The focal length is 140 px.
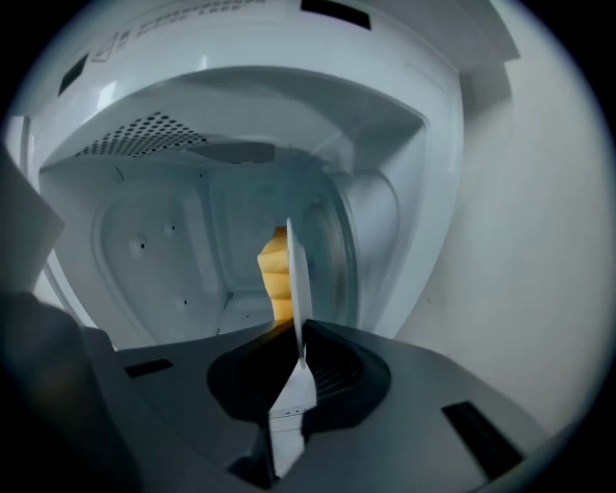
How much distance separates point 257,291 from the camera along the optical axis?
328mm

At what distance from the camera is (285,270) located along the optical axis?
0.097 metres

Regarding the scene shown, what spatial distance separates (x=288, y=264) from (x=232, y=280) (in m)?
0.261

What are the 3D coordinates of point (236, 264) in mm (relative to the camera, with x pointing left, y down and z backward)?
(150, 38, -287)

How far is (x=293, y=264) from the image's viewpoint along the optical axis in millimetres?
96

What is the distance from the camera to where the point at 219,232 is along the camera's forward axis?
0.823 ft

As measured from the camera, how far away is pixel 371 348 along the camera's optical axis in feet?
0.203

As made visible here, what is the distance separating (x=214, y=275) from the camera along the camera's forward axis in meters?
0.260

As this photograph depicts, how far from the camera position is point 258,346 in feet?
0.209

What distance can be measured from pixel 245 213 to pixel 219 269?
0.130 m

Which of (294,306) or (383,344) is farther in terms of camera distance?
(294,306)

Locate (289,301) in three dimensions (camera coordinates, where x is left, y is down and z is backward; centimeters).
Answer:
(1.3, 4.0, -10.0)

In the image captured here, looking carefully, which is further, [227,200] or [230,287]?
[230,287]

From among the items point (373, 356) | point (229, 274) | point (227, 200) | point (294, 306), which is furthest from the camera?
point (229, 274)

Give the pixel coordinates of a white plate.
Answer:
(298,273)

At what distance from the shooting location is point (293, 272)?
95 mm

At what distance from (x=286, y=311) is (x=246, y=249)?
21.3 centimetres
